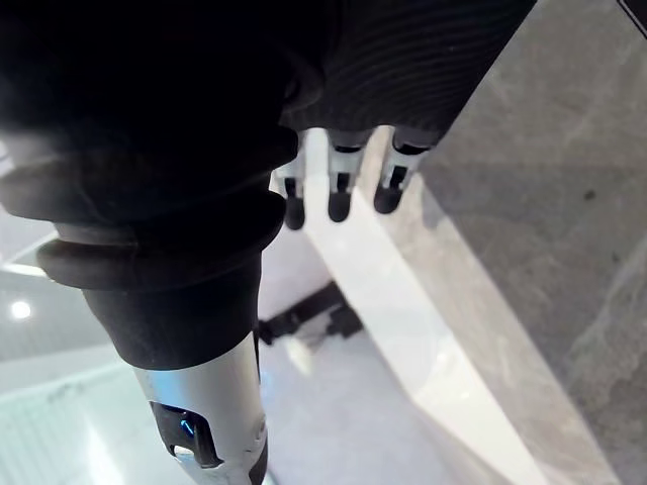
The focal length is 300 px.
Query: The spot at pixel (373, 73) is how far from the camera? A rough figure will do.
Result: approximately 7 centimeters
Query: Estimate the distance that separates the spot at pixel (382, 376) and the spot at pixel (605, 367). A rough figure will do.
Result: approximately 50 centimeters
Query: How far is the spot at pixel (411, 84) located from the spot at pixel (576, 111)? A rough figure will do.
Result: approximately 16 centimeters
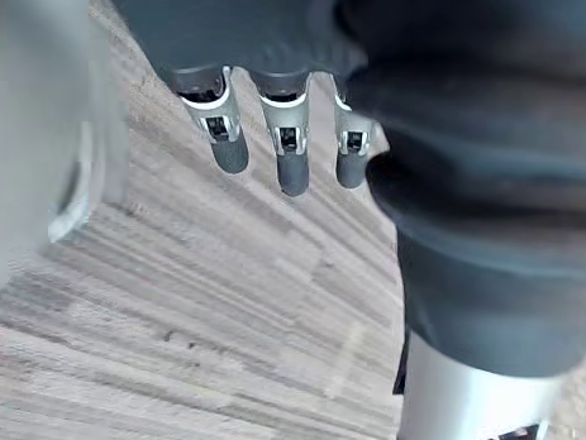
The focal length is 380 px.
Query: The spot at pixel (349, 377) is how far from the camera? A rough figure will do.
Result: approximately 86 centimeters
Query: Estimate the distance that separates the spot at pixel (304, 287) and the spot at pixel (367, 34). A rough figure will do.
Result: approximately 75 centimeters
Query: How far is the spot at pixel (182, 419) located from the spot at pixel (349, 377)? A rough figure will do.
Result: approximately 39 centimeters
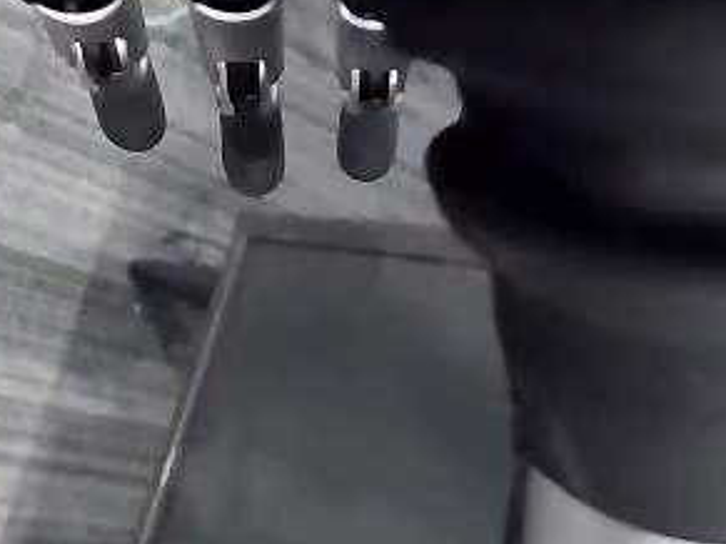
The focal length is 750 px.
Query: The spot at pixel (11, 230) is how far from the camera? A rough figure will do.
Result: approximately 58 centimeters
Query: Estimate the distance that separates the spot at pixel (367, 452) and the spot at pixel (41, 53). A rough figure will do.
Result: approximately 44 centimeters
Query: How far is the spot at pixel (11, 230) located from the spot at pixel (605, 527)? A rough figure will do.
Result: approximately 58 centimeters
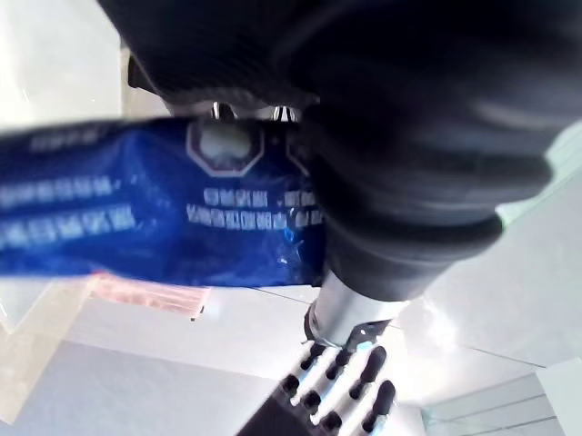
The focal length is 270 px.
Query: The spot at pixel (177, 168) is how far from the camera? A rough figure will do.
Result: approximately 7 centimeters
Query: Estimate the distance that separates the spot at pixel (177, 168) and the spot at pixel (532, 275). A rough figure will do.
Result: approximately 109 centimeters
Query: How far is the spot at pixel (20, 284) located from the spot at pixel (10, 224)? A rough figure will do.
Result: approximately 42 centimeters
